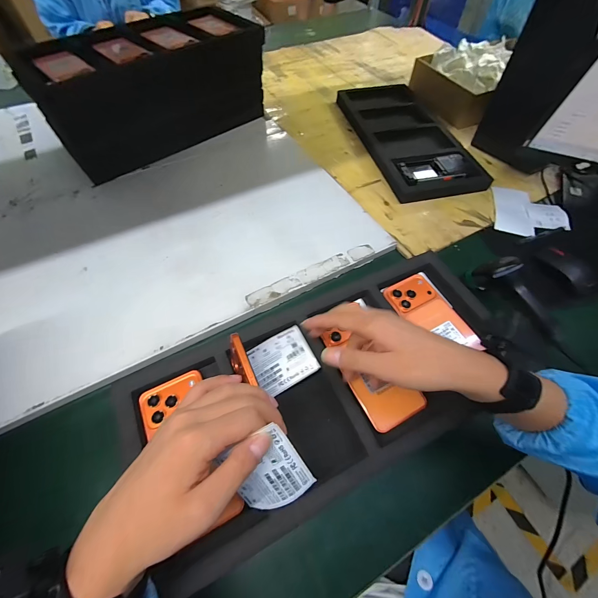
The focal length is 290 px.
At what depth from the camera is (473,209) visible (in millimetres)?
637

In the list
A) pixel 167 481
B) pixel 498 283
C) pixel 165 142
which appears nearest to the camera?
pixel 167 481

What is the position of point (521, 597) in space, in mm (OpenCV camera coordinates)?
(297, 398, 390)

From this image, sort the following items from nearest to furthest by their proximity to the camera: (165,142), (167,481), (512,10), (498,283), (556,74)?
(167,481) → (498,283) → (556,74) → (165,142) → (512,10)

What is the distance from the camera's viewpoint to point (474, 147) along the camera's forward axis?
763 millimetres

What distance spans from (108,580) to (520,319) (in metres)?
0.382

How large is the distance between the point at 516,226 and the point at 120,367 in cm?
80.4

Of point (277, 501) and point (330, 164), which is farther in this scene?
point (330, 164)

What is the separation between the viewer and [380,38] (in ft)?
3.837

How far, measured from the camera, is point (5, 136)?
716mm

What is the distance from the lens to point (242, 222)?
578 millimetres

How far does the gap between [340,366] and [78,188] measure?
698 millimetres

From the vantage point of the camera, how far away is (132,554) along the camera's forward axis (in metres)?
0.190

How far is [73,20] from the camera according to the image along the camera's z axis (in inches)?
40.74

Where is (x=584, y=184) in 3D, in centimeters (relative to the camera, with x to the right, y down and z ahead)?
(66.1, -26.6, 66.3)

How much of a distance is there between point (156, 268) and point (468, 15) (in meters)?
2.752

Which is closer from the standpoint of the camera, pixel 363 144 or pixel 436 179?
pixel 436 179

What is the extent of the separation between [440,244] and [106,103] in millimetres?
737

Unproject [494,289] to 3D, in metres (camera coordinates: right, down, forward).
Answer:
(0.338, -0.017, 0.497)

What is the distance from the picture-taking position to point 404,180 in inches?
25.60

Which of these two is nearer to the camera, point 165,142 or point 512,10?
point 165,142

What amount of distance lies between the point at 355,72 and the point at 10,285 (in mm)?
1146

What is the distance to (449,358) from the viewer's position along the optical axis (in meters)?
0.270
